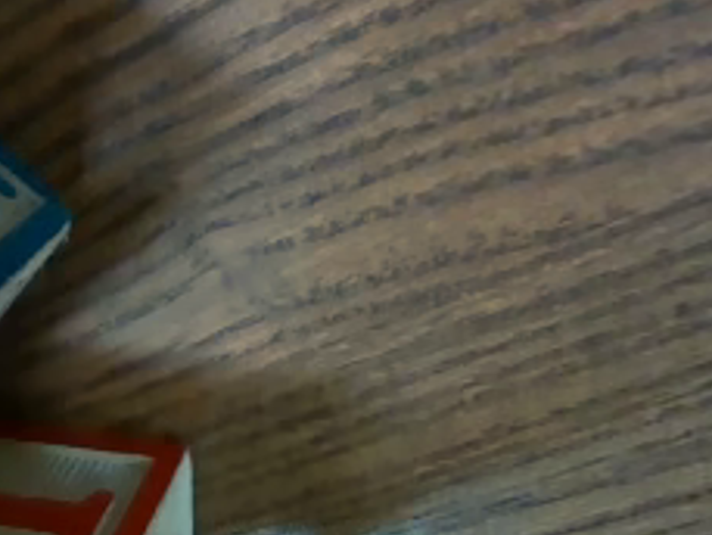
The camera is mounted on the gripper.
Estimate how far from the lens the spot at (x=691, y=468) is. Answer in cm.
9.6 centimetres
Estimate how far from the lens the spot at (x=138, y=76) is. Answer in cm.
8.8 centimetres
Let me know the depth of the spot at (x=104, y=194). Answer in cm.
9.2 centimetres
